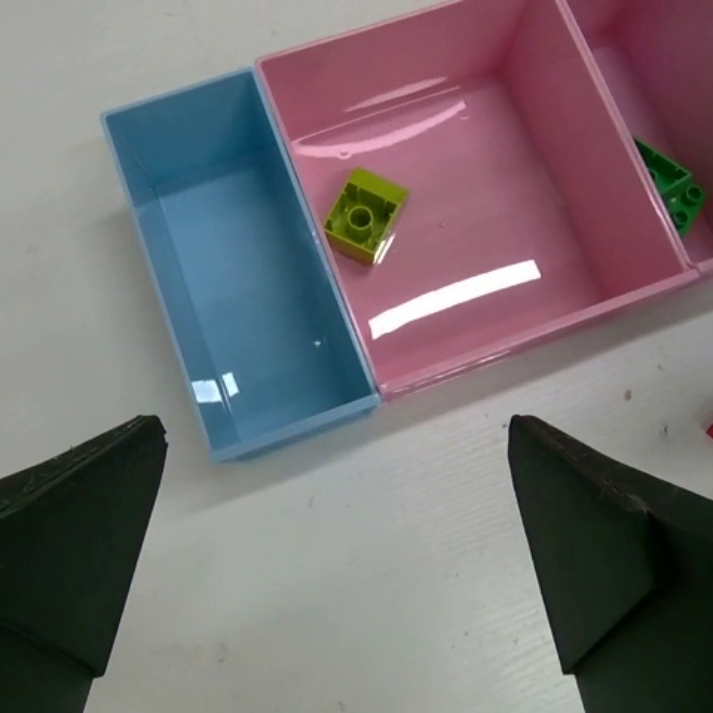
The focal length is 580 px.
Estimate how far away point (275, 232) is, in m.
0.324
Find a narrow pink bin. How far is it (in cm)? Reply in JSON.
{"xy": [534, 230], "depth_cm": 32.8}
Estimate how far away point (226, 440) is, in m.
0.270
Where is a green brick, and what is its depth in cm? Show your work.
Location: (358, 226)
Endpoints: (345, 254), (382, 178)
Size in pixels = √((382 − 345)² + (254 − 178)²) = 85 px
Physical size ≈ 4.5 cm
Depth = focal length × physical size / size in pixels = 580 × 4.5 / 85 = 30.7 cm
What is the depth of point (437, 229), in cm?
32.7
